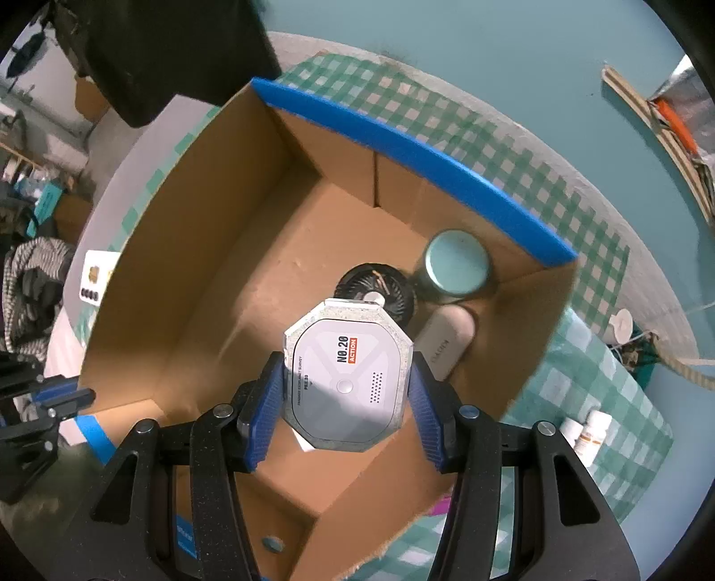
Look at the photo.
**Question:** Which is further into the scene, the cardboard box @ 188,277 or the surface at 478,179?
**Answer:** cardboard box @ 188,277

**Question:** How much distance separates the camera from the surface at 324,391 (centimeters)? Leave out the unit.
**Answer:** 10.3

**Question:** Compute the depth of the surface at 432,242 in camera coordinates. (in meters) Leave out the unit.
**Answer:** 0.158

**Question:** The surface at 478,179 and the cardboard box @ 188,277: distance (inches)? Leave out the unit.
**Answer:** 8.6

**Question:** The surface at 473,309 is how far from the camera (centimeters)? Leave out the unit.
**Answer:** 20.8

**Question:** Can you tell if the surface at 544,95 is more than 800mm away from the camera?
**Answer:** nope

